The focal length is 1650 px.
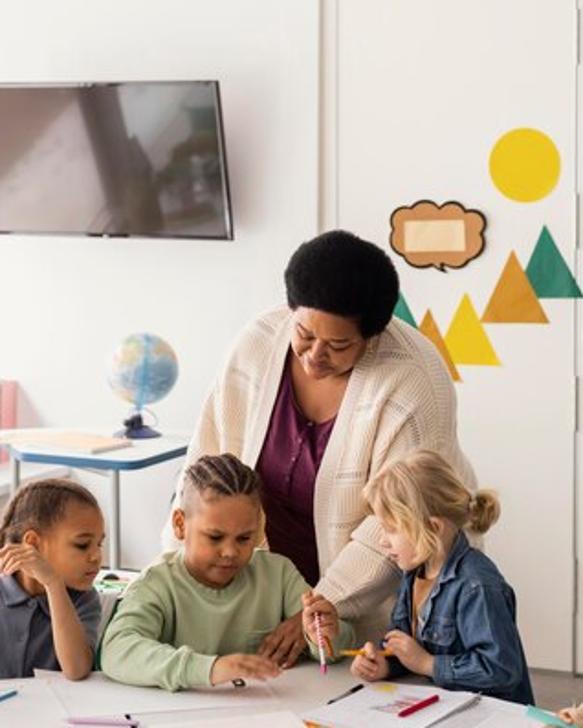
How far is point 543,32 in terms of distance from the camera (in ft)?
16.9

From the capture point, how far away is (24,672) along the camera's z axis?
9.57ft

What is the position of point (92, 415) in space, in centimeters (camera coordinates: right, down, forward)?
(-69, 18, 575)

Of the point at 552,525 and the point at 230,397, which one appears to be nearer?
the point at 230,397

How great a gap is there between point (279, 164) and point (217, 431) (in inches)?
90.6

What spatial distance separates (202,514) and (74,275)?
301cm

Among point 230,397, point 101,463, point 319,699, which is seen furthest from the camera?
point 101,463

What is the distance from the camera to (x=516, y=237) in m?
5.22

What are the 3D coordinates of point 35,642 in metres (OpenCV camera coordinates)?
(-0.45, 0.49, 2.92)

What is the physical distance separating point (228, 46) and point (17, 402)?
1459 millimetres

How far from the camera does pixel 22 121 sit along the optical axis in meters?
5.56

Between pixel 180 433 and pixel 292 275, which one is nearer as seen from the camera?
pixel 292 275

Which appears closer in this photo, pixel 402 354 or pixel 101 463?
pixel 402 354

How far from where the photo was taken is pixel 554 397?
205 inches

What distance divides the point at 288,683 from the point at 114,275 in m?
3.06

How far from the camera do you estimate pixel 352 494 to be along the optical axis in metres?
3.08

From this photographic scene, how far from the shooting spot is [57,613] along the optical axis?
280cm

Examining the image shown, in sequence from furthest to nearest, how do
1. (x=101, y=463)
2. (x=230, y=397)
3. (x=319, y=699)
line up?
(x=101, y=463) > (x=230, y=397) > (x=319, y=699)

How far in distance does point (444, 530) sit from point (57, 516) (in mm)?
671

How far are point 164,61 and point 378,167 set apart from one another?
0.82 meters

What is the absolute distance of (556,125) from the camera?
5.16 meters

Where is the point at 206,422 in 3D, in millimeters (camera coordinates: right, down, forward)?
(-168, 116, 3260)

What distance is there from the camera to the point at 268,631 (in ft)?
9.66
